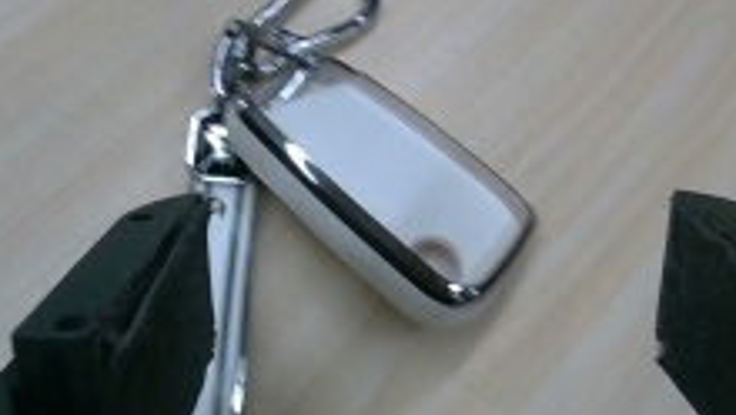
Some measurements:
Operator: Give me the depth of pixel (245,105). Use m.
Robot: Roughly 0.154 meters from the viewpoint.
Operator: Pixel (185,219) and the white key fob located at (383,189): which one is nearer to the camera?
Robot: Pixel (185,219), by the look of it.
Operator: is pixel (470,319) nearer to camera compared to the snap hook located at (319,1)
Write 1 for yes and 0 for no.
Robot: 1
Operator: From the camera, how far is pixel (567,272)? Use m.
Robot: It's 0.171 meters away.
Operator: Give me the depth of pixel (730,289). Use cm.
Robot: I'd estimate 8.0 centimeters.
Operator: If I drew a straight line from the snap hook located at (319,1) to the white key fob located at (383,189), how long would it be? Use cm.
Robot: I'd say 6.5 centimeters.
